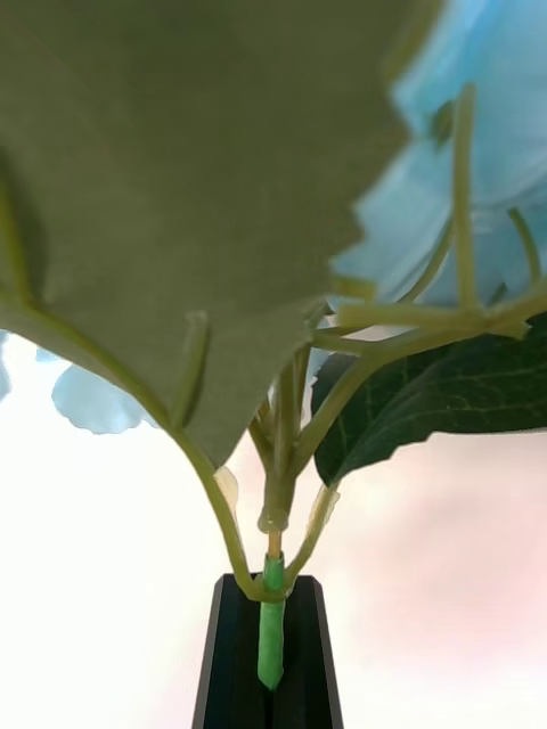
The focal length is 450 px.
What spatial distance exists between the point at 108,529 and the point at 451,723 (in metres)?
0.188

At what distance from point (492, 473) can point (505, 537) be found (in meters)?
0.031

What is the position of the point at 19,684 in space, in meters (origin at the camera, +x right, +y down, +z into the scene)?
(-0.127, 0.163, 0.225)

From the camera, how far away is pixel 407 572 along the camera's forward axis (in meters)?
0.208

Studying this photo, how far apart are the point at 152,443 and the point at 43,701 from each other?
0.476ft

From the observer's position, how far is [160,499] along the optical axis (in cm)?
21.6

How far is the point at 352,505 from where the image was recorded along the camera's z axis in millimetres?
209

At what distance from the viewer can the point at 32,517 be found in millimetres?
221

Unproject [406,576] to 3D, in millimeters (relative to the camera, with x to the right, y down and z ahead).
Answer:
(63, 100, 209)

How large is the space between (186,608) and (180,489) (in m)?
0.060

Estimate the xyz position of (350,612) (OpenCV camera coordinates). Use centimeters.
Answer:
(3.8, 11.8, 21.1)

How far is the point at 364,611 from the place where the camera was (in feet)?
0.691

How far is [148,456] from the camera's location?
0.215 meters

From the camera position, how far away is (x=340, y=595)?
21.1cm

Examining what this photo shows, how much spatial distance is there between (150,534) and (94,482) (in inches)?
1.49

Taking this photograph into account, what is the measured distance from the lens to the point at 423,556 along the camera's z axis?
208mm

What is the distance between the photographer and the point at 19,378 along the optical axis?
21.9 cm
